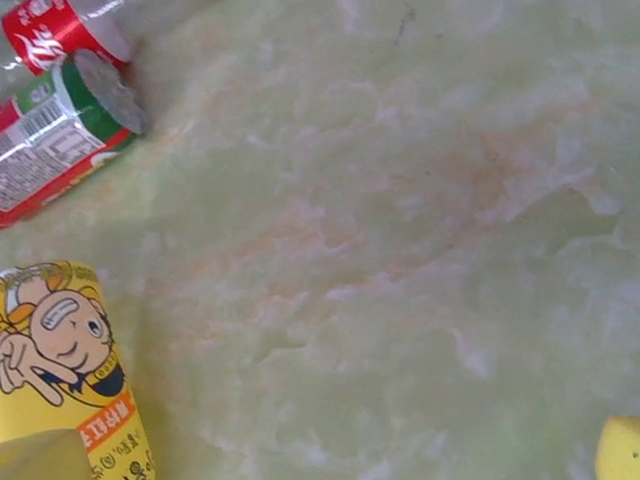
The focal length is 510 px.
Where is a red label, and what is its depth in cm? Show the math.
Pixel: (42, 26)
Edge pixels: (29, 67), (83, 24)
Span in the image = √((83 - 29)² + (67 - 24)²) = 69 px
True span ≈ 4.4 cm
Depth = focal length × true span / span in the image = 510 × 4.4 / 69 = 32.5 cm
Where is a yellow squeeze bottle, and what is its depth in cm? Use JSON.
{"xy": [42, 358], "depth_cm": 23.1}
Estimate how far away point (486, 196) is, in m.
0.254
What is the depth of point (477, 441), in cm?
22.8
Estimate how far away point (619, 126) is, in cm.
24.2
